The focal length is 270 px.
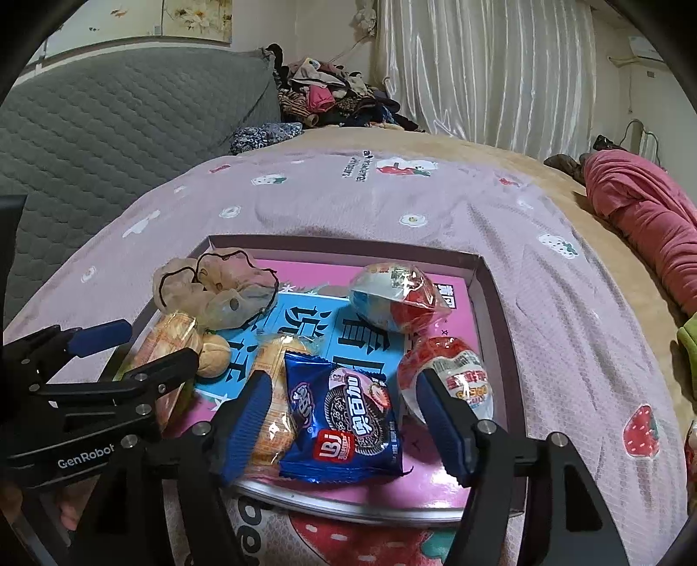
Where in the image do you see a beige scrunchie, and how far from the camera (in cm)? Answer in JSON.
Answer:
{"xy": [218, 288], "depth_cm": 20.6}

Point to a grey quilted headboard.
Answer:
[109,122]

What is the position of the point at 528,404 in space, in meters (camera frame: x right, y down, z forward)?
(0.133, 0.073, 0.153)

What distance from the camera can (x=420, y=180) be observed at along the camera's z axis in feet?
1.496

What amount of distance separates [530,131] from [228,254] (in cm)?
272.5

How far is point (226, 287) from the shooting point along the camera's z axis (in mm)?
208

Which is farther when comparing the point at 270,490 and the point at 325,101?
the point at 325,101

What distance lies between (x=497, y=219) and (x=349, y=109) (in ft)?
4.758

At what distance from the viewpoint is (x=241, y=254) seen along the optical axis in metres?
0.232

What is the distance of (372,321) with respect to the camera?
0.640 feet

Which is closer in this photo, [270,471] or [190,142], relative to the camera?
[270,471]

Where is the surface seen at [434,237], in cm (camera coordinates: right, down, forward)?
(10.4, -8.0, 29.7)

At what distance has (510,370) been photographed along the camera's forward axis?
0.507 feet

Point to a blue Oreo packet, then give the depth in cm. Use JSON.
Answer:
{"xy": [344, 418], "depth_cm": 12.6}

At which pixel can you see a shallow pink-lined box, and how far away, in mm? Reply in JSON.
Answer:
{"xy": [488, 279], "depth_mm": 218}

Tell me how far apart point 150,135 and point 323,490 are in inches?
37.13

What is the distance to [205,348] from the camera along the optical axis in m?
0.168

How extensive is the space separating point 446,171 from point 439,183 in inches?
4.68

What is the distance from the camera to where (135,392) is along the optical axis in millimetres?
84

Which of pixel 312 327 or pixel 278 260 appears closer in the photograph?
pixel 312 327

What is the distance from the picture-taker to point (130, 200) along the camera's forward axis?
0.524m
